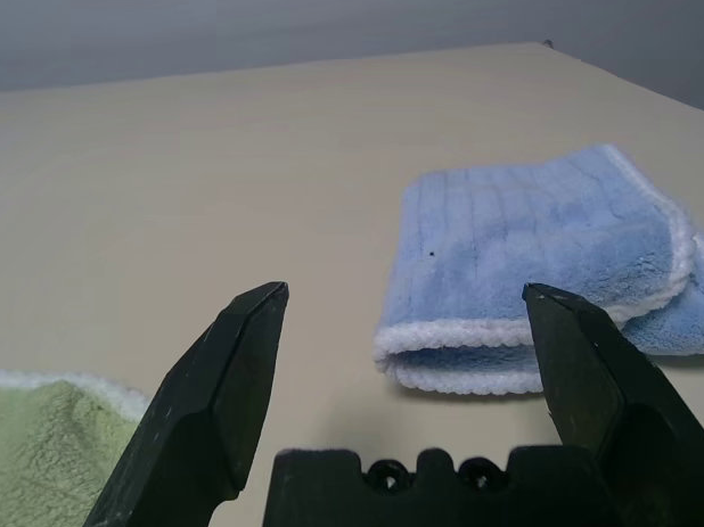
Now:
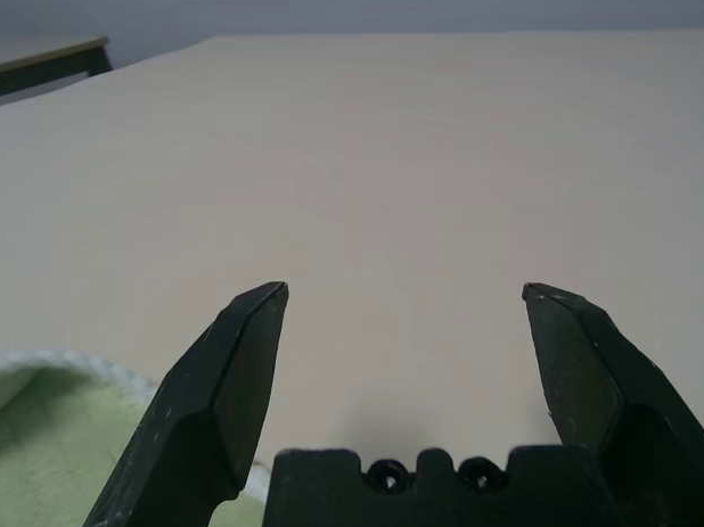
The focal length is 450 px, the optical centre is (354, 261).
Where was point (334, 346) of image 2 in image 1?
[133, 298]
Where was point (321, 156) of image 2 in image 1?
[116, 176]
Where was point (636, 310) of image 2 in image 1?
[363, 224]
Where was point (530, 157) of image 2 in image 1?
[298, 148]
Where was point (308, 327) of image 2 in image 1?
[108, 292]
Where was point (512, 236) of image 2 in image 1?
[280, 200]
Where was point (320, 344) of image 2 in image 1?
[120, 300]
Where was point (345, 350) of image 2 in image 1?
[142, 298]
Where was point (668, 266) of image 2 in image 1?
[387, 196]
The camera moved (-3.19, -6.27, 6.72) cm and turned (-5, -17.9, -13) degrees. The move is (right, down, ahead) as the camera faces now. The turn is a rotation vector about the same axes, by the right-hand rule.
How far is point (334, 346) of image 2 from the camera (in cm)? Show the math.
Same point in image 1: (133, 298)
Lens distortion: small
Corrected for the turn = (133, 298) rotated by (5, 17.9, 13) degrees = (290, 226)
Parallax in y = 226 - 346 = -120 px
Pixels from centre = 226 - 261 = -35 px
Depth = (focal length · move down - pixels from centre · move ahead) / parallax = (450 · (-6.27) - (-35) · 6.72) / (-120) = (-2821.5 - (-235.2)) / (-120) = -2586.3 / (-120) = 21.6 cm
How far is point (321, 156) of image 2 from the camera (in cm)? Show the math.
Same point in image 1: (116, 176)
Lens distortion: small
Corrected for the turn = (116, 176) rotated by (5, 17.9, 13) degrees = (297, 112)
Parallax in y = 112 - 156 = -44 px
Pixels from centre = 112 - 261 = -149 px
Depth = (focal length · move down - pixels from centre · move ahead) / parallax = (450 · (-6.27) - (-149) · 6.72) / (-44) = (-2821.5 - (-1001.28)) / (-44) = -1820.22 / (-44) = 41.4 cm
